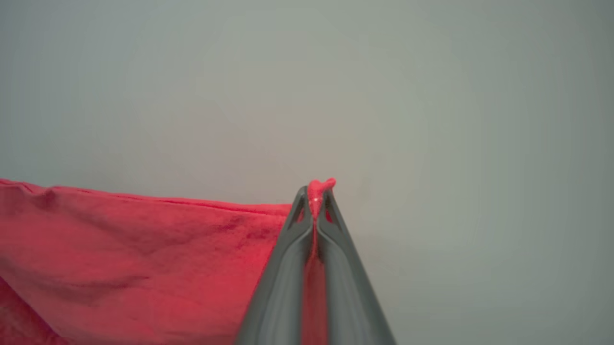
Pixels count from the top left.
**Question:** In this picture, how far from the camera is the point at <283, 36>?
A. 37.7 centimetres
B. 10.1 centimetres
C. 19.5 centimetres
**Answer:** C

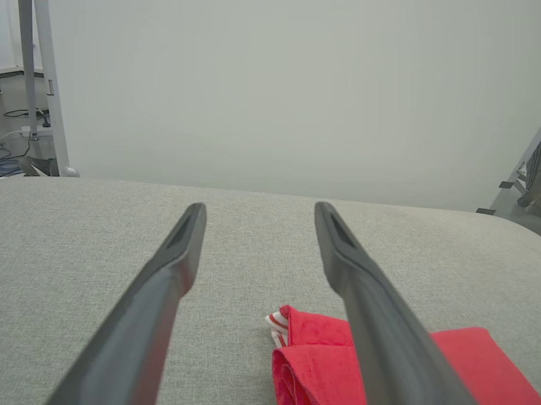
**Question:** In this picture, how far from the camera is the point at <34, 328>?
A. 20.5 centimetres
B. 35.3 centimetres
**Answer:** A

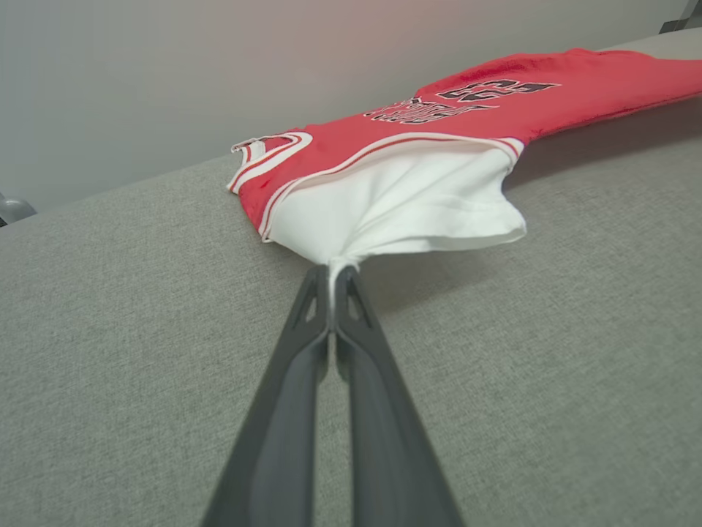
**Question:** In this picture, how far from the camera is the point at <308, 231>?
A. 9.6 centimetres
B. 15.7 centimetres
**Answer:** B

